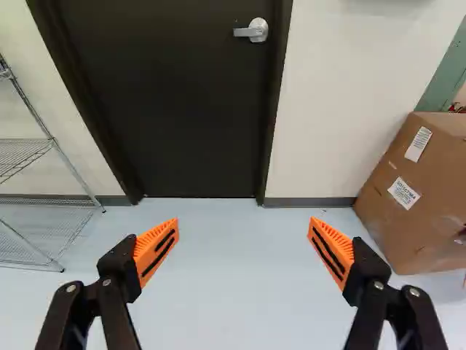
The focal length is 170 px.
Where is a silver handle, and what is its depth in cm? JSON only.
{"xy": [256, 32], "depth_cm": 66.4}
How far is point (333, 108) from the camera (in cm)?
81.0
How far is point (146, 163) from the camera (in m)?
1.126
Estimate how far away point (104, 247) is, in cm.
98.5
